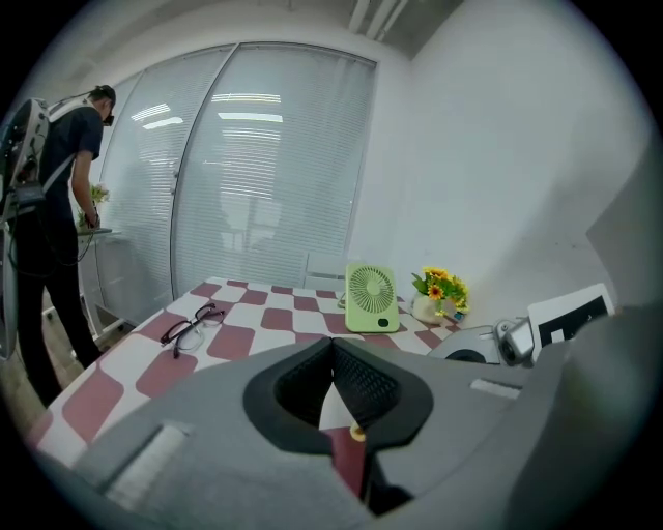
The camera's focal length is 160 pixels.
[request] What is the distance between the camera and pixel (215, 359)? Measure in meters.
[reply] 0.17 meters
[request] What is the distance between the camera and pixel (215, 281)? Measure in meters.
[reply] 0.41 meters
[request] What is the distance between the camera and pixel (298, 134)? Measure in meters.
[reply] 0.73 meters
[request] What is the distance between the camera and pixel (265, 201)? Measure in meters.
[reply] 0.78 meters
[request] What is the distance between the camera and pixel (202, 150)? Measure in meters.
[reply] 0.64 meters
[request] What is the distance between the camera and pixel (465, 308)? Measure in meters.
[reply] 0.37 meters
